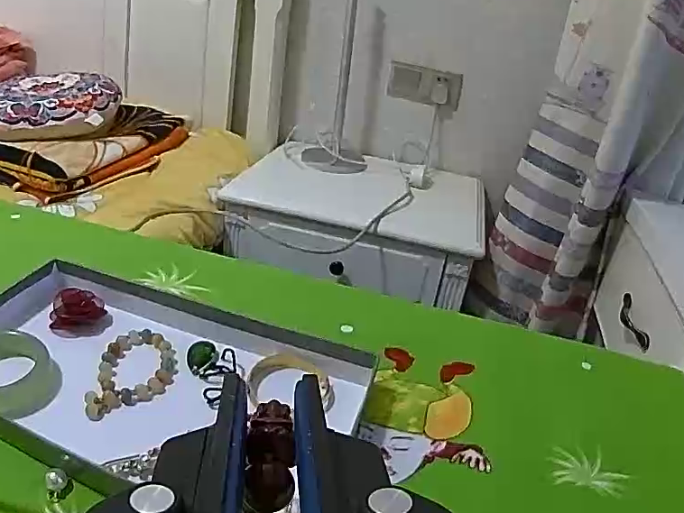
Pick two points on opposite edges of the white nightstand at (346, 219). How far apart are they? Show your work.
Real span ≈ 51.7 cm
Edges: (219, 194), (484, 248)
Span in pixels = √((484 − 219)² + (248 − 194)²) = 270 px
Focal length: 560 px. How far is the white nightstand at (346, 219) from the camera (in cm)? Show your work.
Depth = focal length × real span / span in pixels = 560 × 51.7 / 270 = 107.2 cm
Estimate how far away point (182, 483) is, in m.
0.085
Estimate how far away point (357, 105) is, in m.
1.322
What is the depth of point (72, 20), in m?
1.438
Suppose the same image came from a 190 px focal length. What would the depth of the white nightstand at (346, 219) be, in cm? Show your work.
Depth = focal length × real span / span in pixels = 190 × 51.7 / 270 = 36.4 cm
